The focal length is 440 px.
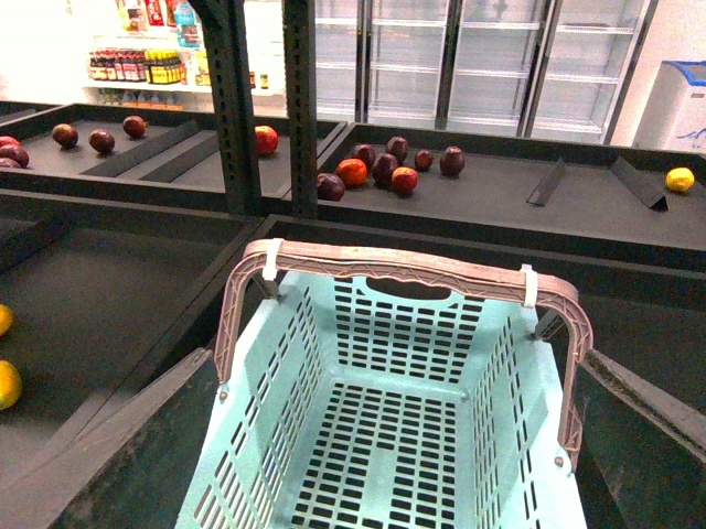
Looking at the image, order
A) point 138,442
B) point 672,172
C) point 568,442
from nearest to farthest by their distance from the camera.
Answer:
1. point 138,442
2. point 568,442
3. point 672,172

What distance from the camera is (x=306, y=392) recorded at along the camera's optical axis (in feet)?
1.816

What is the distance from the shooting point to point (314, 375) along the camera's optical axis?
1.922 feet

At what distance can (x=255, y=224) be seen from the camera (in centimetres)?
92.7

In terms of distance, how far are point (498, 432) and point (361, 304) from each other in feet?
0.739

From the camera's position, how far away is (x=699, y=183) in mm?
1376

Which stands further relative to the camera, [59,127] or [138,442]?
[59,127]

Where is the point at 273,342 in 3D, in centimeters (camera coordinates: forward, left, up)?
(44.8, 8.1, -7.3)

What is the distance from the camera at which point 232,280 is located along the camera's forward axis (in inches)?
14.20

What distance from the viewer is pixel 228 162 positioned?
0.907 m

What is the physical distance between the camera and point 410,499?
483 millimetres

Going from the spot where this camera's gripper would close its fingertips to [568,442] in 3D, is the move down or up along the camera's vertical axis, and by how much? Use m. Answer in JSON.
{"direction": "down", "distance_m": 0.103}

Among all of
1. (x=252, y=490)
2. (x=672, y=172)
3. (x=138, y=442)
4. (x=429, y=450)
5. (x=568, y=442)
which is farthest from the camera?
(x=672, y=172)

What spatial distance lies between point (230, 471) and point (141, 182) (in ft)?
2.959

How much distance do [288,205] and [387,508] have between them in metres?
0.684

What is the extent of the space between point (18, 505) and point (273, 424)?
417 mm

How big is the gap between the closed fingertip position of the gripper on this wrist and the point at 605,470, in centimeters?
4.9

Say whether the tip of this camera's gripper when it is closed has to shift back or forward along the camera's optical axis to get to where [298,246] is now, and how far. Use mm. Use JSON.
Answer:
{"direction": "forward", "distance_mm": 254}

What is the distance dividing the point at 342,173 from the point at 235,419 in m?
0.974

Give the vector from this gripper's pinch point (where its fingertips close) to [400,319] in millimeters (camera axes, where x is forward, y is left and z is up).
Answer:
(481, -55, -44)

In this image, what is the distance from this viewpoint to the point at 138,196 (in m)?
1.074

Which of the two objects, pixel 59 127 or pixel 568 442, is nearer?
pixel 568 442

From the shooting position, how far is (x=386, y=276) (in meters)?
0.336

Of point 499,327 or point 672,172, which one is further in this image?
point 672,172

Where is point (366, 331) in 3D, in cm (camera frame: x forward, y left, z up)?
(60.2, -2.0, -8.4)

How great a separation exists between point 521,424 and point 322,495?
0.231 meters

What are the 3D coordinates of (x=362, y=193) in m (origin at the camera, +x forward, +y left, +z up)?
(1.246, -0.028, 0.216)
